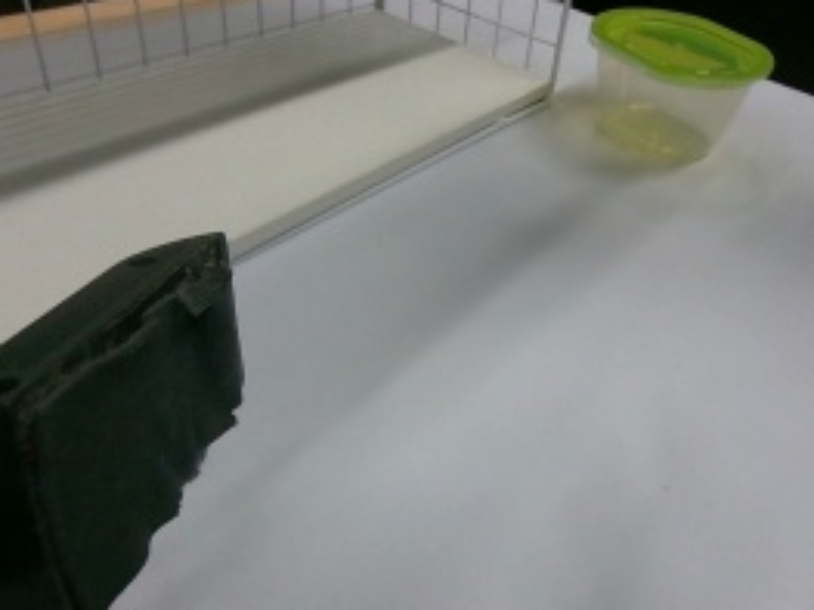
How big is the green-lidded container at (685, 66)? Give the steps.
Actual span ≈ 8.0 cm
Opposite edges: (601, 86), (750, 86)
Span in the image = 750 − 601 = 149 px
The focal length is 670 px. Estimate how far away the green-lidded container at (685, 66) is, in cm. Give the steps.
Distance from the camera = focal length × actual span ÷ span in the image = 670 × 8.0 ÷ 149 = 36.0 cm
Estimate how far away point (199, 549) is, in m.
0.181
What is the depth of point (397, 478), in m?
0.207
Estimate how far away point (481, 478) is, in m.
0.211
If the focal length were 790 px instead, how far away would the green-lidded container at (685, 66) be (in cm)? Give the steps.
Distance from the camera = focal length × actual span ÷ span in the image = 790 × 8.0 ÷ 149 = 42.4 cm
